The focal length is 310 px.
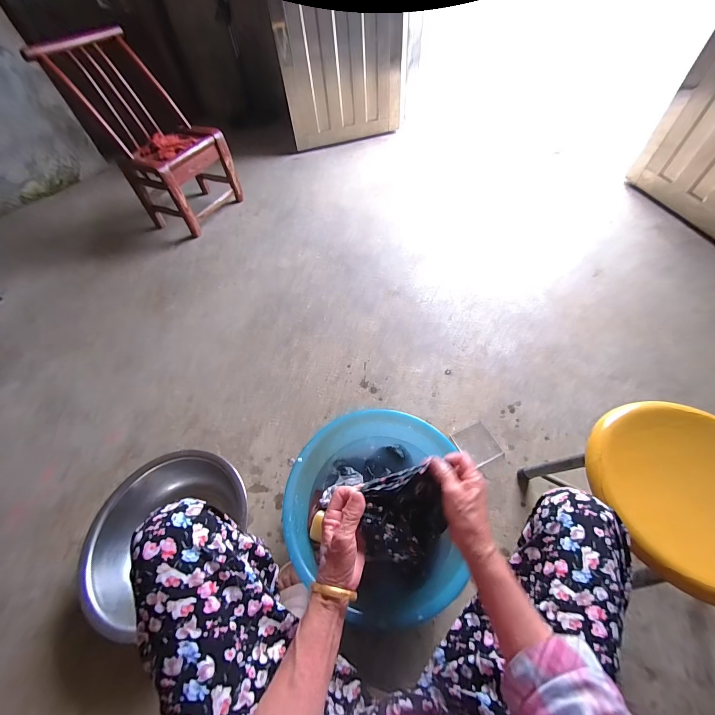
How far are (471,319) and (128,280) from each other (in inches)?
52.86

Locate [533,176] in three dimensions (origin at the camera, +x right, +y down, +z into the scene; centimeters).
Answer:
(92.7, -95.4, 161.5)

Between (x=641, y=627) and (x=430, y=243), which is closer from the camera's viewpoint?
(x=641, y=627)

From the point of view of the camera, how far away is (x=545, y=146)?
175.0 cm

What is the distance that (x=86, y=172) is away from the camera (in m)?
1.700

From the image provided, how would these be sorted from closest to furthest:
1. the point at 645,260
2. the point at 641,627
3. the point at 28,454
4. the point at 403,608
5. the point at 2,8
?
the point at 403,608
the point at 641,627
the point at 28,454
the point at 645,260
the point at 2,8

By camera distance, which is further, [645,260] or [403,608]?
[645,260]

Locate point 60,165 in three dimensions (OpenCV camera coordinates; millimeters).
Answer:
(-1560, -1011, 1608)

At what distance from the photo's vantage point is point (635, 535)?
0.451 metres

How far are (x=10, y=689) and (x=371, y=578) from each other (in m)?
0.786

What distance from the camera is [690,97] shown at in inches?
47.76

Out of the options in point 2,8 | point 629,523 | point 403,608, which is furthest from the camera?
point 2,8

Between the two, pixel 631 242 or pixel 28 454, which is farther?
pixel 631 242

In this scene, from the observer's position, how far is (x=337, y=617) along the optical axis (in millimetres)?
349

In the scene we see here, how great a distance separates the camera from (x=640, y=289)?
1083 millimetres

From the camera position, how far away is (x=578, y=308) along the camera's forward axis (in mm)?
1052

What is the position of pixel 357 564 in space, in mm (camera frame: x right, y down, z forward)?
(0, 263, 388)

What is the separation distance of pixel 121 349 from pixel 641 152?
242.6cm

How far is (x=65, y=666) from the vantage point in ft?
2.094

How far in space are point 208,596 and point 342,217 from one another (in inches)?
57.34

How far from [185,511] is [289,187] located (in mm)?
1655

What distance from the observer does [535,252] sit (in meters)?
1.258

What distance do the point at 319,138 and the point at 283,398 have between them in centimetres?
169.5
